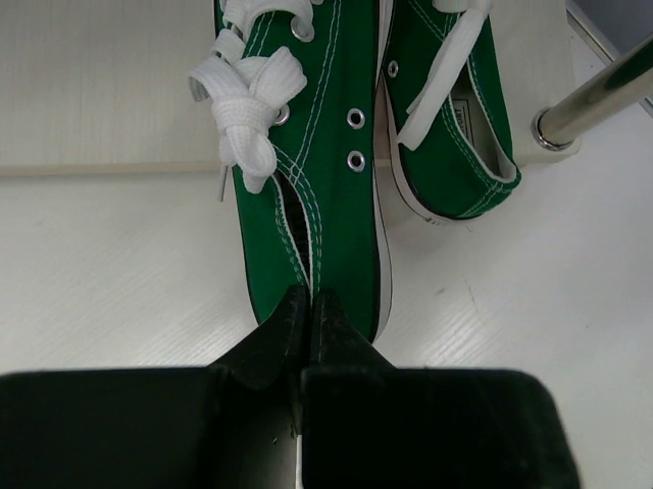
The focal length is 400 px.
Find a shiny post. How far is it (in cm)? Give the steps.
Pixel: (592, 102)
Edge pixels: (589, 79), (613, 114)
Size in pixels = √((613 − 589)² + (114 − 79)²) = 42 px
Actual size ≈ 2.4 cm
Distance from the camera = focal length × actual size / size in pixels = 400 × 2.4 / 42 = 22.9 cm
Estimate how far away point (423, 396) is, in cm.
3.3
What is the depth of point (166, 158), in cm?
24.2
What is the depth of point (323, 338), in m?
0.093
